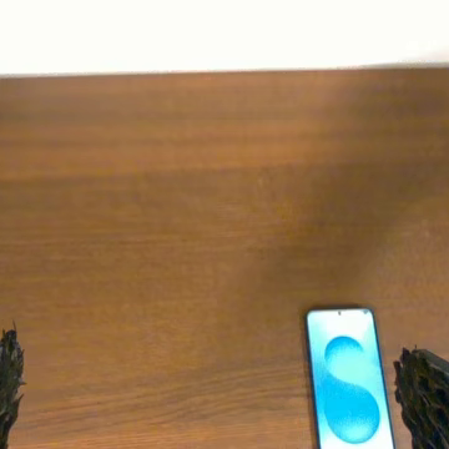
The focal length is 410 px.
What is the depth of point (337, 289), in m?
0.453
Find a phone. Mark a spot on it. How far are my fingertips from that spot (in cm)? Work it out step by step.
Where the fingertips would meet: at (213, 369), depth ≈ 9.5 cm
Phone: at (348, 386), depth ≈ 41.2 cm
Forward = object depth − fingertip depth = 41.2 − 9.5 = 31.7 cm
Right of the fingertips ≈ 13.4 cm
Down from the fingertips ≈ 13.0 cm
Distance = √(forward² + right² + down²) = √(31.7² + 13.4² + 13.0²) = 36.8 cm
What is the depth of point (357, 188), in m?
0.499
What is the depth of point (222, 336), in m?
0.426
